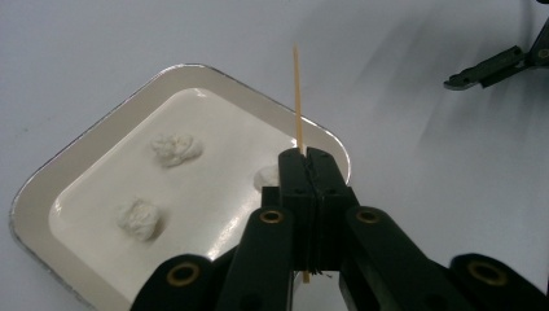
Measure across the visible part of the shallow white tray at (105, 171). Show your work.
True size ≈ 15.2 cm
Edges: (53, 274), (270, 100)
Apparent size = √((270 - 53)² + (274 - 100)²) = 278 px
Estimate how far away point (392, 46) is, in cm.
26.0
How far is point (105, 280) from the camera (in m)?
0.146
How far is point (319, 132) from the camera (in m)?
0.186
